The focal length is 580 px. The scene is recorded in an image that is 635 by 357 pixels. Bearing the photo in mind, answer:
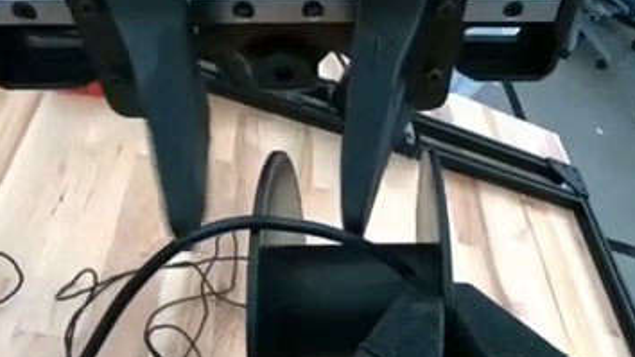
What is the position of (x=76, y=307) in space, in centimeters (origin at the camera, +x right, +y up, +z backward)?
(-17.1, -9.3, -43.5)

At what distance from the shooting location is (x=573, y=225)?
77.3 cm

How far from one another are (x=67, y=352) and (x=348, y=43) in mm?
330

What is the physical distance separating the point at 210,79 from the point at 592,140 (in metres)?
2.628

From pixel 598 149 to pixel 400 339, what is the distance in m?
3.026

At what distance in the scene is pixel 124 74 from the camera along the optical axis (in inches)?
6.64

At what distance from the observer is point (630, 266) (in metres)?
2.185

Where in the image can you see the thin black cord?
(72, 318)

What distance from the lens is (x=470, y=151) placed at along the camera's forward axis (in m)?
0.773

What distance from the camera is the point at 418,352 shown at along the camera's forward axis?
0.072 metres

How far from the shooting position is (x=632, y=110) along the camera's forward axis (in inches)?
129.42

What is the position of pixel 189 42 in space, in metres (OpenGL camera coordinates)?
(-0.030, 0.032, -0.144)

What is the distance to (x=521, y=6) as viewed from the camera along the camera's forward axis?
0.550ft

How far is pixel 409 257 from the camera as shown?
0.377 ft

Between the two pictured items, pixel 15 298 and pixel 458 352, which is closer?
pixel 458 352

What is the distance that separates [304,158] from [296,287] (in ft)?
1.733

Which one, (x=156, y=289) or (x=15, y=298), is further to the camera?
(x=156, y=289)

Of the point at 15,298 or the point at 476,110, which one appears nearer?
the point at 15,298
